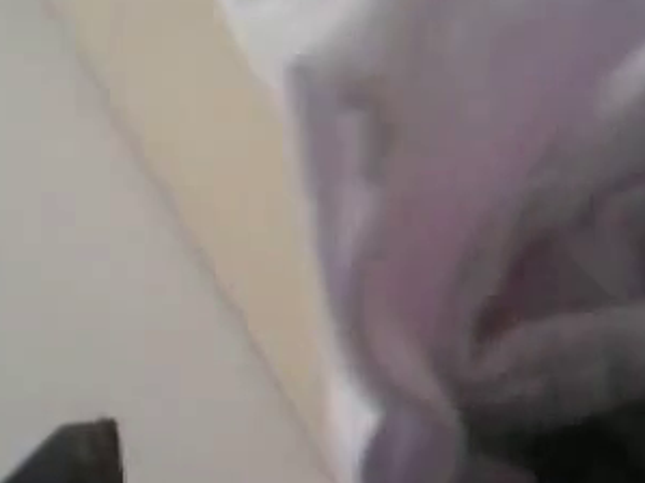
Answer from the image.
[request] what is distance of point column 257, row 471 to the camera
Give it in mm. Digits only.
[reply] 411
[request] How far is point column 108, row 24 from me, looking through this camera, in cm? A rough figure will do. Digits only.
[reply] 33
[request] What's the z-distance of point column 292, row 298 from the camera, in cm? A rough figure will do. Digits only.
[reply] 35
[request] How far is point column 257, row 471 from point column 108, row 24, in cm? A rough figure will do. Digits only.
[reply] 18
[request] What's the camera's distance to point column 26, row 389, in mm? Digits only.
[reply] 355
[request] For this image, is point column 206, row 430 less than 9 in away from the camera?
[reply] No
